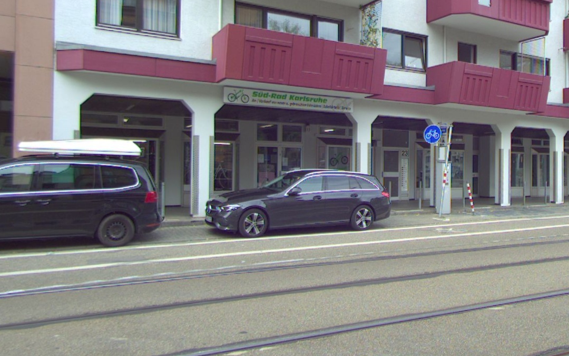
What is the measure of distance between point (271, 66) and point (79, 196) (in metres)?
5.50

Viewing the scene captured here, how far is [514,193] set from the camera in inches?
933

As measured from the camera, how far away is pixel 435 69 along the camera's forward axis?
53.9ft

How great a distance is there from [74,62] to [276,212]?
18.4ft

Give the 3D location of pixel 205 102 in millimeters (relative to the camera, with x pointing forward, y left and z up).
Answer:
(14290, 2043, 1943)

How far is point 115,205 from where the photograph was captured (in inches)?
433

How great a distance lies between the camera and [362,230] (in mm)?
12095

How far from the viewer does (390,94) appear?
16.1 m

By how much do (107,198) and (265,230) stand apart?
3.46m

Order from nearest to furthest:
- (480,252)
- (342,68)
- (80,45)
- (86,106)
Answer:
(480,252) < (80,45) < (342,68) < (86,106)

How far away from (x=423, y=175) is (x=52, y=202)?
15.2m

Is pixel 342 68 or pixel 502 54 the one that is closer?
pixel 342 68

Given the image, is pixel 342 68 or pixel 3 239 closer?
pixel 3 239

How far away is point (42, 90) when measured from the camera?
504 inches

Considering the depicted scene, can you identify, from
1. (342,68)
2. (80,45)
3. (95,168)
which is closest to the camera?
(95,168)

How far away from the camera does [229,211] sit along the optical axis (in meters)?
11.8

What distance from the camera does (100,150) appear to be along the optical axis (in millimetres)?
11111

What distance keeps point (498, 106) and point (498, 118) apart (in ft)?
2.37

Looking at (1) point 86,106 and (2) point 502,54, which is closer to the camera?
(1) point 86,106

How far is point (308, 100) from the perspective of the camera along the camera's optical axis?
50.3 feet

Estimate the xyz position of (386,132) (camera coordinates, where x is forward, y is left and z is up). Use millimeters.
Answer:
(21275, -4301, 1820)

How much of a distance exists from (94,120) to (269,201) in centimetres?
768

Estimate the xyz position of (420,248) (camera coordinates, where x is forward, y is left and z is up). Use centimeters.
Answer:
(922, -248, -124)
